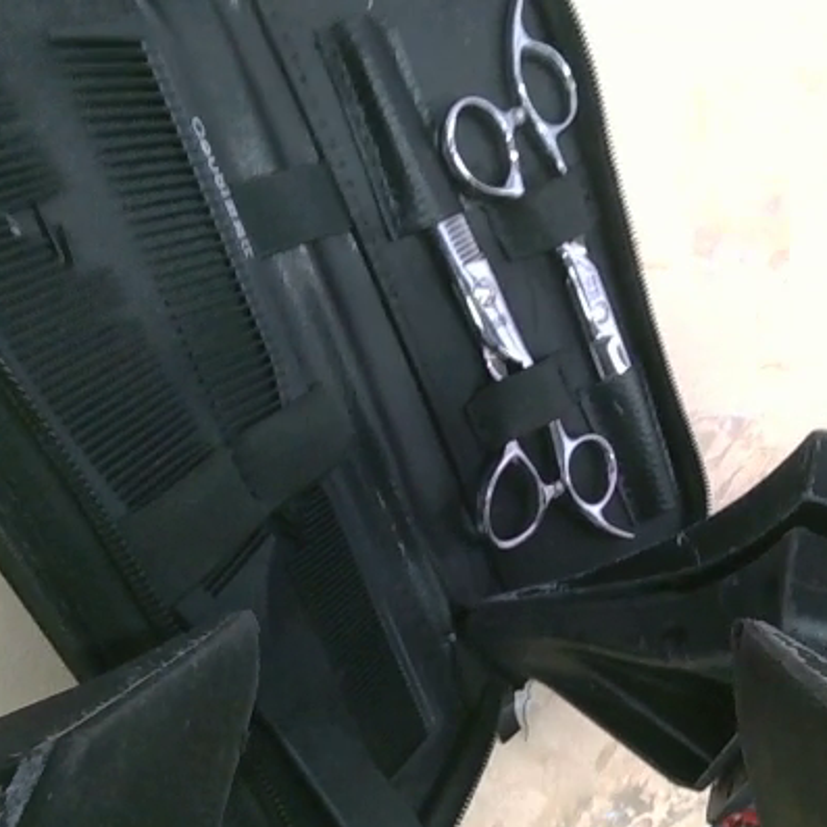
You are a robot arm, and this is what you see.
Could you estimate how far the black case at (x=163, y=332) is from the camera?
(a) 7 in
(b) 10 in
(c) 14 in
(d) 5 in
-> a
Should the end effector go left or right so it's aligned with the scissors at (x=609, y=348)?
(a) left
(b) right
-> b
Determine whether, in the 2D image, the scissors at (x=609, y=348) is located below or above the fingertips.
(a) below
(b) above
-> b
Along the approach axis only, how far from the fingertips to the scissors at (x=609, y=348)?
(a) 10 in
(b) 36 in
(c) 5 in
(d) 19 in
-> c
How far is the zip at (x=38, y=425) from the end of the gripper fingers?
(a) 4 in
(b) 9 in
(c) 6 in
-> a
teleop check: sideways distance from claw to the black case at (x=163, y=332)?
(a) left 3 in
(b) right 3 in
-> a
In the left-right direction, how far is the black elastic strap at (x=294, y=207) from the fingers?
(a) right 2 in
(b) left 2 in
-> b
